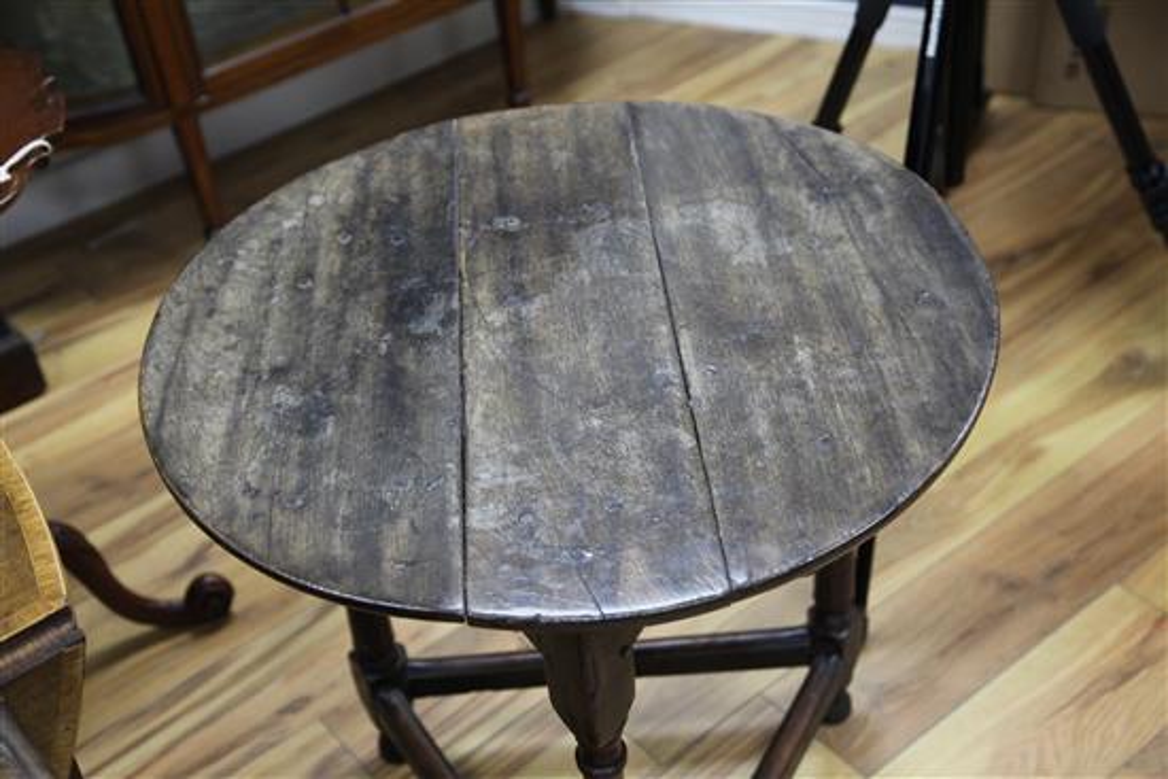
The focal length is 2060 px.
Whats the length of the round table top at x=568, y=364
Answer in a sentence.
It comes to about 0.61m.
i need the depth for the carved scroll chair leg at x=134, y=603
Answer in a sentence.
The camera is 1.93m from the carved scroll chair leg at x=134, y=603.
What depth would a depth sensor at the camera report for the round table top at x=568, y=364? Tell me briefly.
1.47m.
